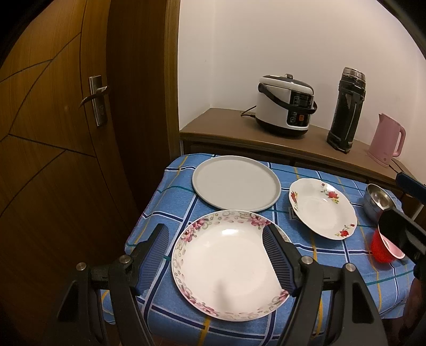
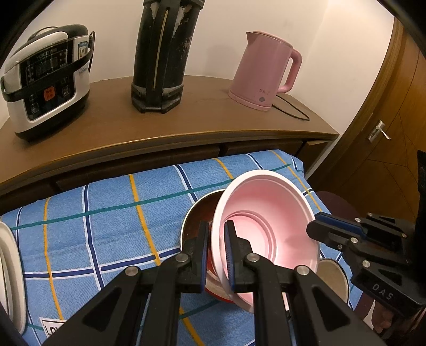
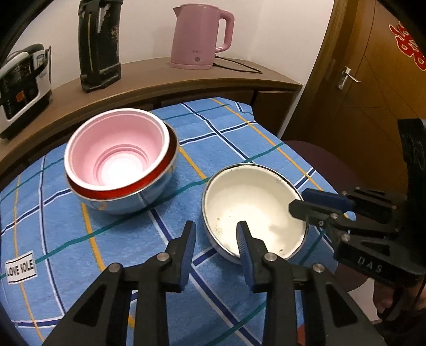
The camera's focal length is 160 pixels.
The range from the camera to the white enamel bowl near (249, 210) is 0.186 m.
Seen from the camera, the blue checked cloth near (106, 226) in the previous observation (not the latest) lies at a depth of 0.172 m.
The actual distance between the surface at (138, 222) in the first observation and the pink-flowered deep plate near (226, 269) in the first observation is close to 0.204 m.
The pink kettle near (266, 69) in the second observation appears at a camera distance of 0.346 m.
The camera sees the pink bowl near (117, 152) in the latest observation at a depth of 0.190 m.
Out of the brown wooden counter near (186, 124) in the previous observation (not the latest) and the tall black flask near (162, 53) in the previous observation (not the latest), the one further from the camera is the brown wooden counter.
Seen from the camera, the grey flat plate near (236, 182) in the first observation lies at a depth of 0.373 m.
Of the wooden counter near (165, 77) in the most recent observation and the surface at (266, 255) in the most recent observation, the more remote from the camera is the wooden counter near (165, 77) in the most recent observation.
